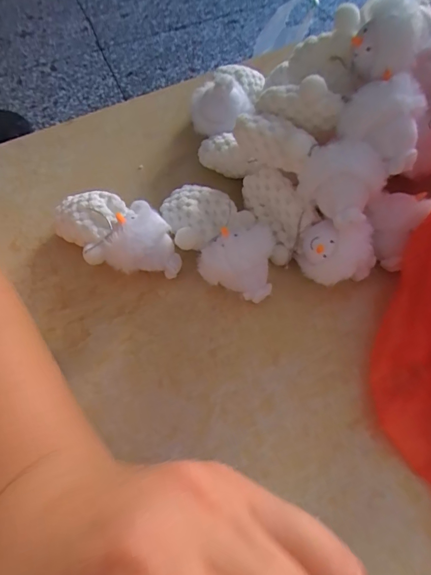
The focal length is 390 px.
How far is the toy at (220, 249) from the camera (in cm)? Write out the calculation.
Edges: (162, 203), (272, 289)
Real span ≈ 8.3 cm
Apparent span = √((272 - 162)² + (289 - 203)²) = 140 px
Distance = focal length · real span / apparent span = 390 · 8.3 / 140 = 23.1 cm
